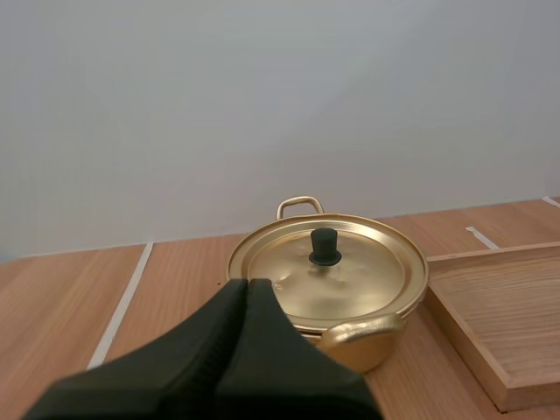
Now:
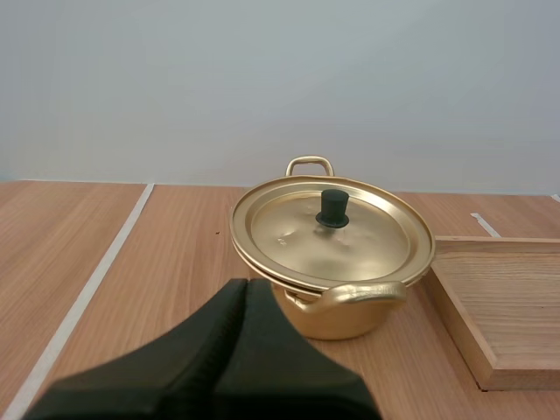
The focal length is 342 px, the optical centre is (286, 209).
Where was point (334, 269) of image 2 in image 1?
[333, 307]
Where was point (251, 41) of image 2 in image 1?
[228, 98]
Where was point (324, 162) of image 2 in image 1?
[312, 200]
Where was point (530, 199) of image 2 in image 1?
[522, 205]
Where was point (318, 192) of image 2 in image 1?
[310, 232]
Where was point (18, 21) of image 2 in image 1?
[13, 112]
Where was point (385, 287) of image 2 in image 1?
[380, 321]
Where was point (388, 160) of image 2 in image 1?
[376, 188]
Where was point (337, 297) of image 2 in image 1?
[336, 338]
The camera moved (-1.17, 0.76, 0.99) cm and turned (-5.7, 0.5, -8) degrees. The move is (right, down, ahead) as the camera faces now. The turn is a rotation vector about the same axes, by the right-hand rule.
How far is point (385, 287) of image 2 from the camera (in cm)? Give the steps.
Match in image 1: (380, 321)
Lens distortion: small
With the camera's turn undone = (380, 321) rotated by (5.7, -0.5, 8) degrees = (361, 296)
Parallax in x = 361 - 385 = -24 px
Pixels from centre = 361 - 286 = 75 px
Depth = (focal length * move right - pixels from centre * move ahead) / parallax = (342 * (-1.17) - 75 * 0.99) / (-24) = (-400.14 - 74.25) / (-24) = -474.39 / (-24) = 19.8 cm
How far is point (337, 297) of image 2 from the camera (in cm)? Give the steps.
Match in image 1: (336, 338)
Lens distortion: small
With the camera's turn undone = (336, 338) rotated by (5.7, -0.5, 8) degrees = (316, 306)
Parallax in x = 316 - 337 = -21 px
Pixels from centre = 316 - 286 = 30 px
Depth = (focal length * move right - pixels from centre * move ahead) / parallax = (342 * (-1.17) - 30 * 0.99) / (-21) = (-400.14 - 29.7) / (-21) = -429.84 / (-21) = 20.5 cm
